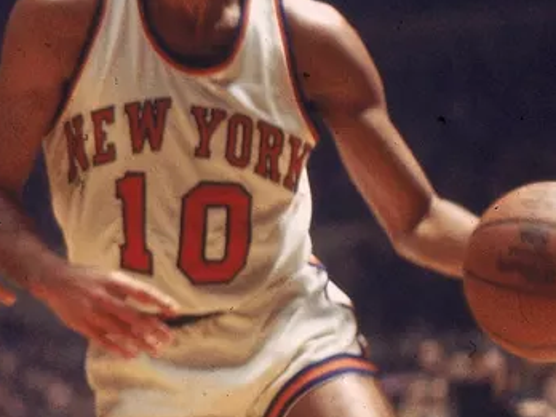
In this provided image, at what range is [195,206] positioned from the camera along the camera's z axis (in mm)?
3367

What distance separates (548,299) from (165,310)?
94 cm

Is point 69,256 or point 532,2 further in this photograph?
point 532,2

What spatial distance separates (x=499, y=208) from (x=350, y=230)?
13291mm

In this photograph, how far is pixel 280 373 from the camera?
3.27 meters

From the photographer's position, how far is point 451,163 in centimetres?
1557

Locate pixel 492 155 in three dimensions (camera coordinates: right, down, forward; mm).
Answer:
(2089, -517, 15365)

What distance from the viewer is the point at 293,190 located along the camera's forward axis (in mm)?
3482

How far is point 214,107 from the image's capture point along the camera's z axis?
338cm

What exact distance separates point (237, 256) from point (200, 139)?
0.27 m

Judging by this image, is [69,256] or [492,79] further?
[492,79]

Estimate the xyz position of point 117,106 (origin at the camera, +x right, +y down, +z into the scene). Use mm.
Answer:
(-345, -220, 3330)

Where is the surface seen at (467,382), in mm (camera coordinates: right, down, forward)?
(899, 829, 7537)

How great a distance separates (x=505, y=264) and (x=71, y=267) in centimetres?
98

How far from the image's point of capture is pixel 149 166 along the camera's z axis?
335 cm

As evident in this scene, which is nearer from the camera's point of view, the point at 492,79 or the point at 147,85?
the point at 147,85

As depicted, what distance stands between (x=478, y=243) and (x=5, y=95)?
42.6 inches

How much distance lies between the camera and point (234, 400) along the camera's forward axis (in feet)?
10.7

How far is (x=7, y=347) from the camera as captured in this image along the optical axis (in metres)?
15.8

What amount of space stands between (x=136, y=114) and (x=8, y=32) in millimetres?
328

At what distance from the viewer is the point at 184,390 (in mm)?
3268
